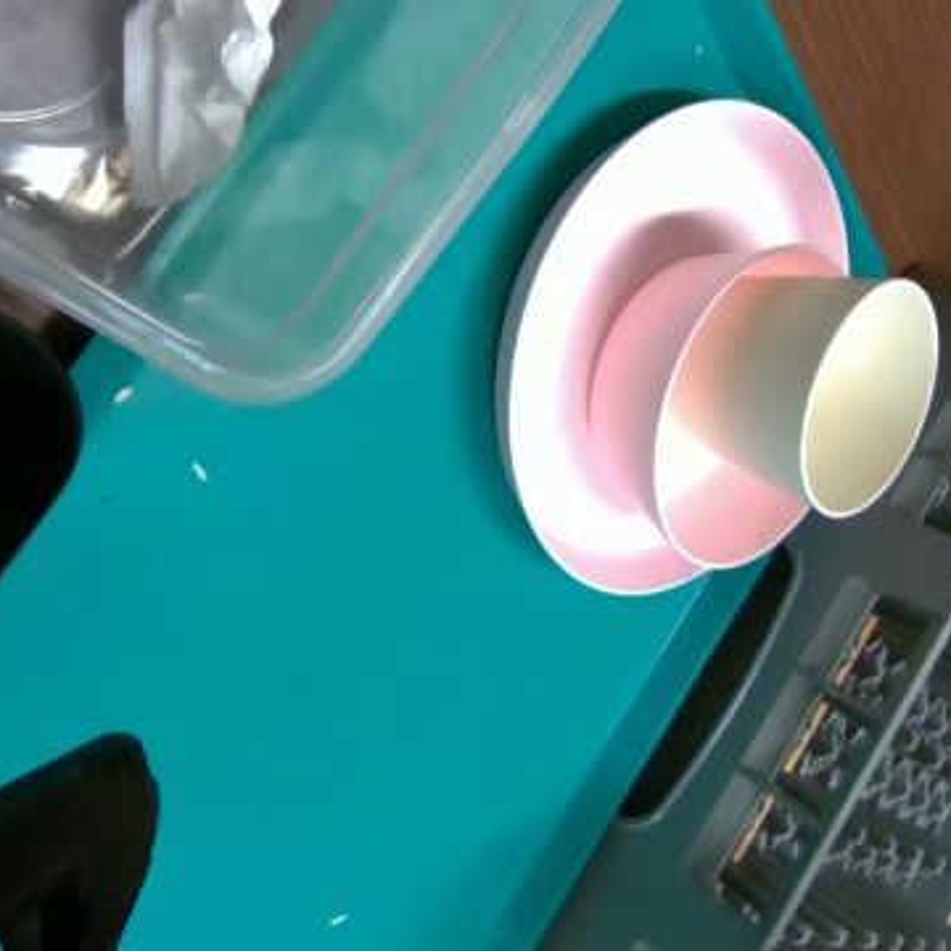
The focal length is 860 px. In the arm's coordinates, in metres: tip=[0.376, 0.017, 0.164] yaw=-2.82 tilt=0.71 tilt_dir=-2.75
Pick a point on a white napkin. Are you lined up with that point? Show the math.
White napkin: pixel (199, 40)
Where the gripper would land if lowered vertically: (119, 400)
Offset right in the picture ≈ 0.019 m
Offset up in the picture ≈ 0.079 m
Picture right, in the arm's axes = (cos(yaw), sin(yaw)) = (cos(-2.82), sin(-2.82)) = (-0.949, -0.316)
Picture up, in the arm's axes = (-sin(yaw), cos(yaw)) = (0.316, -0.949)
Move = offset right × picture right + offset up × picture up = 0.019 × (-0.949, -0.316) + 0.079 × (0.316, -0.949) = (0.007, -0.081) m
Goal = tip + move = (0.376, 0.017) + (0.007, -0.081) = (0.383, -0.064) m
Length of the move = √(0.007² + (-0.081)²) = 0.081 m
Lined up (within 0.02 m)? 0.081 ≥ 0.02, so no
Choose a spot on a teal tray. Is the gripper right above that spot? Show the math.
Teal tray: pixel (397, 701)
Where the gripper would land if lowered vertically: (119, 400)
Offset right in the picture ≈ 0.071 m
Offset up in the picture ≈ -0.129 m
Picture right, in the arm's axes = (cos(yaw), sin(yaw)) = (cos(-2.82), sin(-2.82)) = (-0.949, -0.316)
Picture up, in the arm's axes = (-sin(yaw), cos(yaw)) = (0.316, -0.949)
Move = offset right × picture right + offset up × picture up = 0.071 × (-0.949, -0.316) + (-0.129) × (0.316, -0.949) = (-0.108, 0.100) m
Goal = tip + move = (0.376, 0.017) + (-0.108, 0.100) = (0.268, 0.117) m
Length of the move = √((-0.108)² + 0.100²) = 0.147 m
Lined up (within 0.02 m)? 0.147 ≥ 0.02, so no
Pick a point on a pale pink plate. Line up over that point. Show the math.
Pale pink plate: pixel (709, 186)
Where the gripper would land if lowered vertically: (119, 400)
Offset right in the picture ≈ 0.202 m
Offset up in the picture ≈ 0.042 m
Picture right, in the arm's axes = (cos(yaw), sin(yaw)) = (cos(-2.82), sin(-2.82)) = (-0.949, -0.316)
Picture up, in the arm's axes = (-sin(yaw), cos(yaw)) = (0.316, -0.949)
Move = offset right × picture right + offset up × picture up = 0.202 × (-0.949, -0.316) + 0.042 × (0.316, -0.949) = (-0.178, -0.104) m
Goal = tip + move = (0.376, 0.017) + (-0.178, -0.104) = (0.198, -0.087) m
Length of the move = √((-0.178)² + (-0.104)²) = 0.206 m
Already lined up (within 0.02 m)? 0.206 ≥ 0.02, so no
